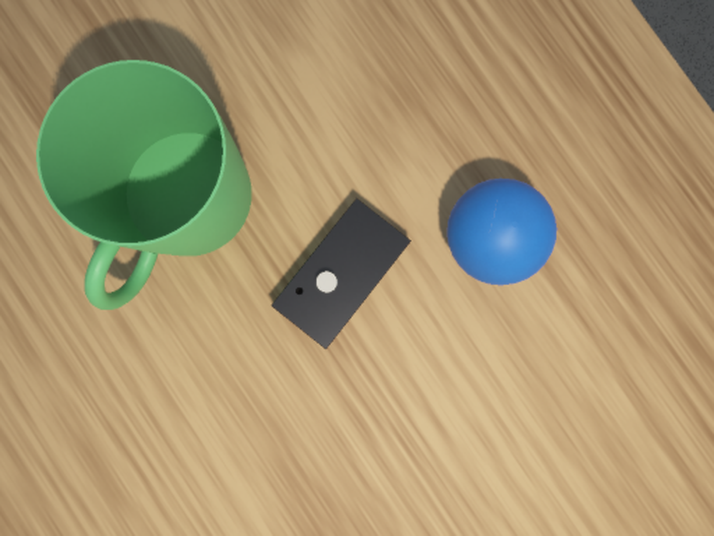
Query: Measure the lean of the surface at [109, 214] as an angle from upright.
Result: 3 degrees
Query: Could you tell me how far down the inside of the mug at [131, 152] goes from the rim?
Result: 4.1 inches
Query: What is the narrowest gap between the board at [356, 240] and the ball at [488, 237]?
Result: 0.9 inches
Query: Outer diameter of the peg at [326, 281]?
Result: 0.5 inches
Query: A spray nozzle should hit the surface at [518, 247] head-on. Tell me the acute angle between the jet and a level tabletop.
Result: 66 degrees
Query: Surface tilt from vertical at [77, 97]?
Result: 1 degree
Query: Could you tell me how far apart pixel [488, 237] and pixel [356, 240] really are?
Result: 3.4 inches
